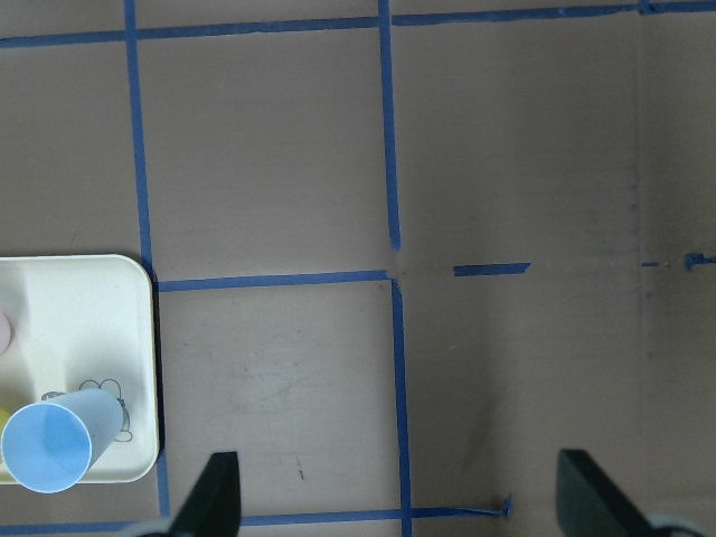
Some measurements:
- What depth does the camera see pixel (28, 189) at, in cm? Roughly is fine. Tell me briefly.
- Around 50 centimetres.
- pixel (519, 402) further than 40 centimetres from cam
- yes
- From the camera, how far is pixel (678, 192), in cm? Roughly is fine. Answer in a sentence.
- It's roughly 50 centimetres from the lens.
- Checking: how far is pixel (561, 149) from my camera right now, in cm? Roughly is fine. Tell me briefly.
- Roughly 50 centimetres from the viewpoint.
